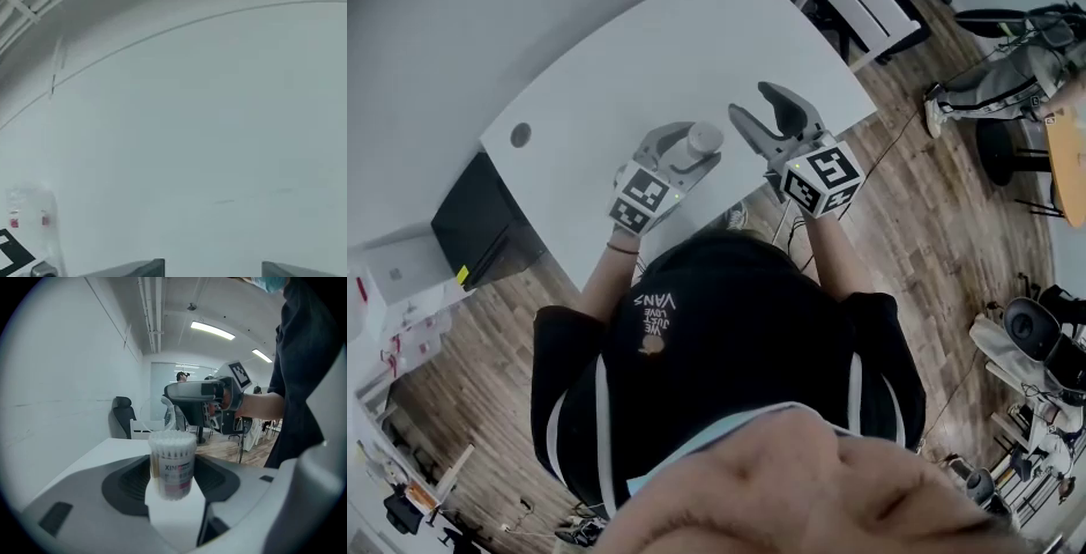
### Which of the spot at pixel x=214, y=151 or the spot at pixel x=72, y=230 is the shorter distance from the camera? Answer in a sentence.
Depth-wise, of the spot at pixel x=214, y=151 and the spot at pixel x=72, y=230, the nearer is the spot at pixel x=214, y=151.

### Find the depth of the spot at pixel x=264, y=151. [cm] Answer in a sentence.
The spot at pixel x=264, y=151 lies at roughly 73.4 cm from the camera.

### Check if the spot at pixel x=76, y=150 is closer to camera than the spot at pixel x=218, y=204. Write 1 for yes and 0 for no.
0

